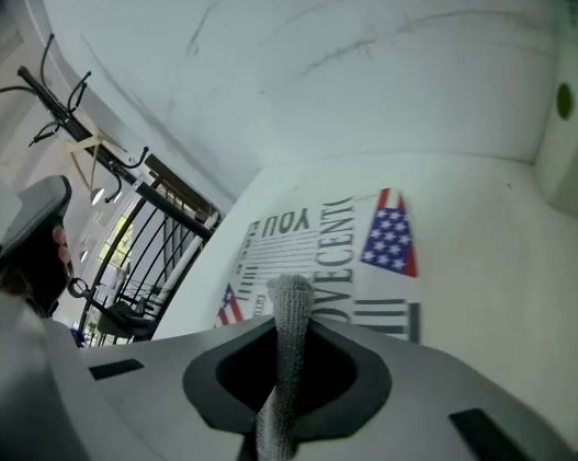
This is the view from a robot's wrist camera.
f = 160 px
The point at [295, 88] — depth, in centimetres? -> approx. 18.3 cm
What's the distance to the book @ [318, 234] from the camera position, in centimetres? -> approx. 13.9 cm
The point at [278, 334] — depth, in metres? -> approx. 0.084 m
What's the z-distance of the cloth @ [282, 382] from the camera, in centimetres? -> approx. 7.7 cm
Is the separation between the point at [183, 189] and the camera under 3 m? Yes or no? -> yes
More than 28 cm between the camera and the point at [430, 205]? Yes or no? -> no
